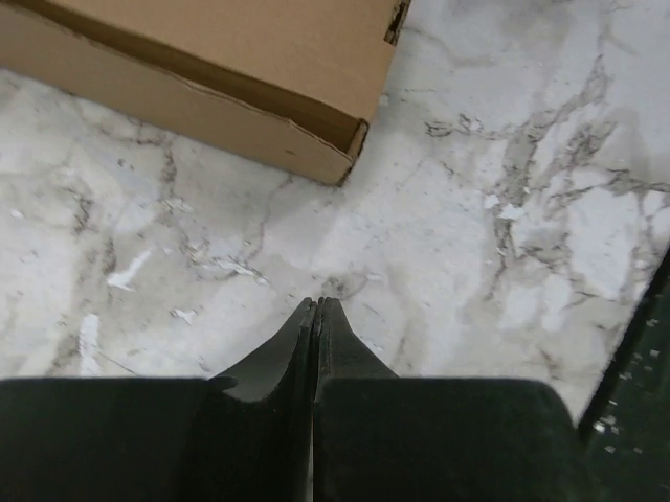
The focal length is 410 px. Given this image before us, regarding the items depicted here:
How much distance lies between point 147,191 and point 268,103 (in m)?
0.07

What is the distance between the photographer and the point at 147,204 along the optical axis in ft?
0.51

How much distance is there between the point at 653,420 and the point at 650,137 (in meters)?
0.14

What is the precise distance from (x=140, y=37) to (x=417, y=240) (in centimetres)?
12.1

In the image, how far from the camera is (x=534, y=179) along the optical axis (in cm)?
19.4

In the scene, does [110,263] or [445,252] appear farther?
[445,252]

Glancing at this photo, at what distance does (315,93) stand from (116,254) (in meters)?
0.09

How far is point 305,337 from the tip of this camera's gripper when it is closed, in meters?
0.04

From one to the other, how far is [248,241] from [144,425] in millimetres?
132

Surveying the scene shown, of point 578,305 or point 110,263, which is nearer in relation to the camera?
point 110,263

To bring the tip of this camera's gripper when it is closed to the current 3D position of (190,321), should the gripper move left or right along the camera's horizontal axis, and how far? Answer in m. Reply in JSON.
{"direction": "left", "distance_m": 0.047}

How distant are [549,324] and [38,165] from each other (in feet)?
0.70

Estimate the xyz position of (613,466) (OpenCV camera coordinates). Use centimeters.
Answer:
(11.3, 8.7, 16.7)

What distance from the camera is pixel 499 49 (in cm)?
20.9

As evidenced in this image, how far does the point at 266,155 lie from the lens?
0.507 ft

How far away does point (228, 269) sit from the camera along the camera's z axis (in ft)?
0.51

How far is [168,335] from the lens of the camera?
5.76 inches

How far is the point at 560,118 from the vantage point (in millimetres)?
206

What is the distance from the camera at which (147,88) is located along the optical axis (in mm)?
129

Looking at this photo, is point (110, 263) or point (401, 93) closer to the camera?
point (110, 263)

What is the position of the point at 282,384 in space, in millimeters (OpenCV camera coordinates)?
(-10, 23, 72)

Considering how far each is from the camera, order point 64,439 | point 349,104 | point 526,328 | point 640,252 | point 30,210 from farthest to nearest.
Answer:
point 640,252
point 526,328
point 30,210
point 349,104
point 64,439

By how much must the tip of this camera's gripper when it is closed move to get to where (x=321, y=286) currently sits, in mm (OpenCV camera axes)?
(1, -7, 12)

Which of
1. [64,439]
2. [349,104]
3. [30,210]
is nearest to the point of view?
[64,439]

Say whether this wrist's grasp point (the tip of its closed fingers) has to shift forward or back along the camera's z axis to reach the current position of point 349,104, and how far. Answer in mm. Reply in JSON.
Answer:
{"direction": "back", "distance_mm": 28}

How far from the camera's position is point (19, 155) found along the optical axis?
151mm

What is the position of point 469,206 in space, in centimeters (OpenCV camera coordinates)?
(5.8, -2.2, 18.3)
